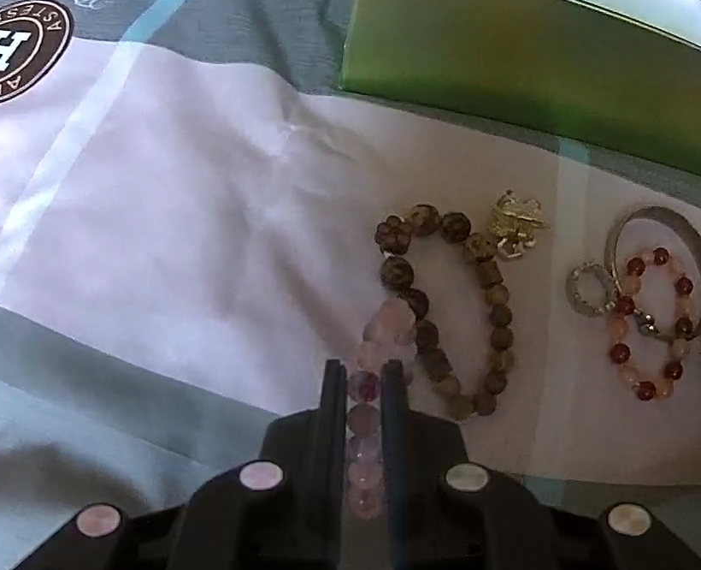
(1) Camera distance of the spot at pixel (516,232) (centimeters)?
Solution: 18.7cm
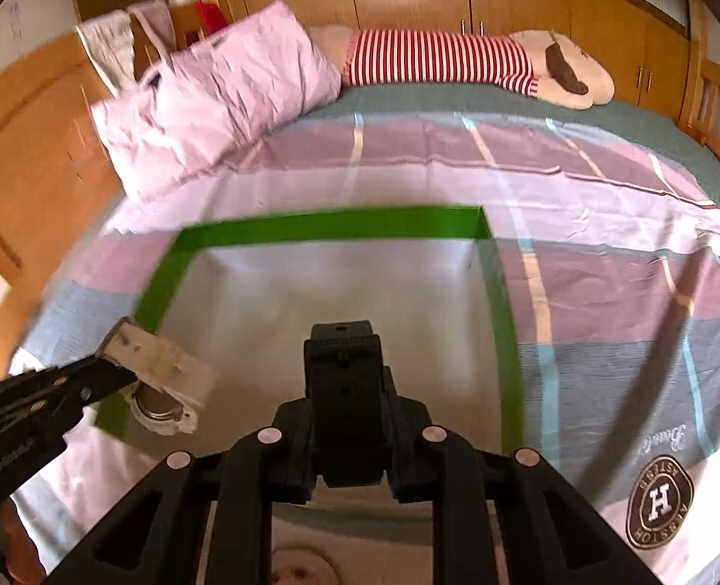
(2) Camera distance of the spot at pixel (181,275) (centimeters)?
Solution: 26.2cm
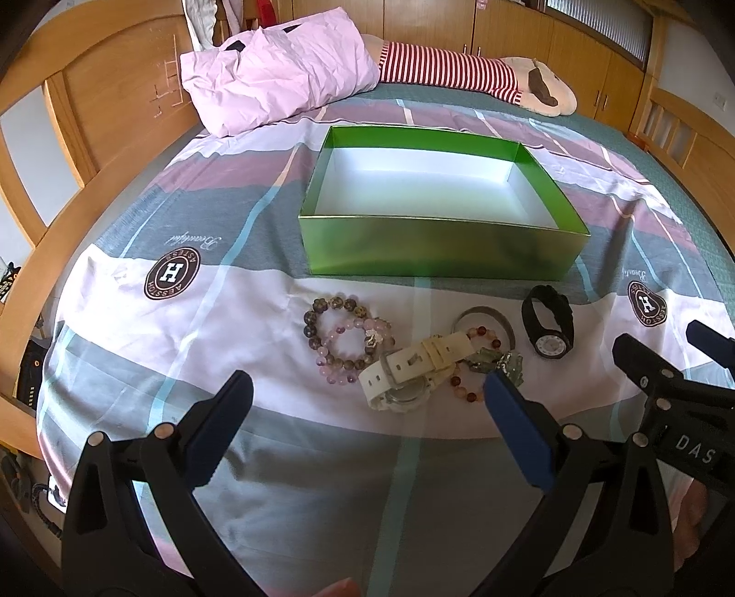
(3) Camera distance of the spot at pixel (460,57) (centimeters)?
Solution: 72.4cm
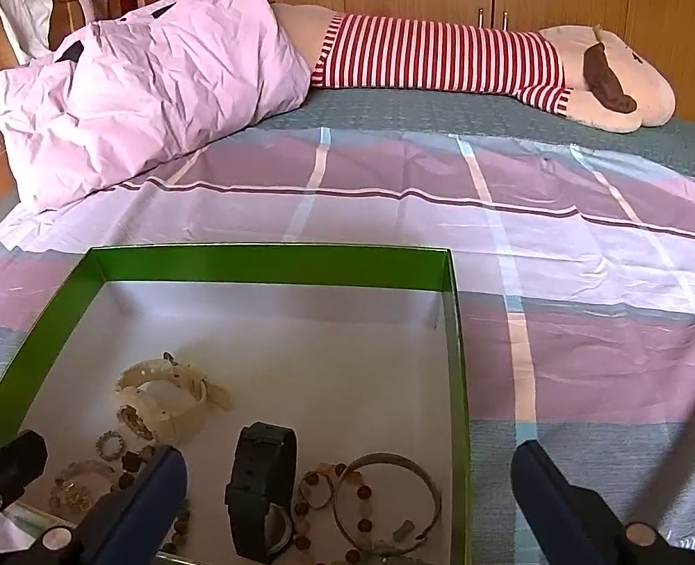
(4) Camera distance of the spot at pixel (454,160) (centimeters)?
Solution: 54.6cm
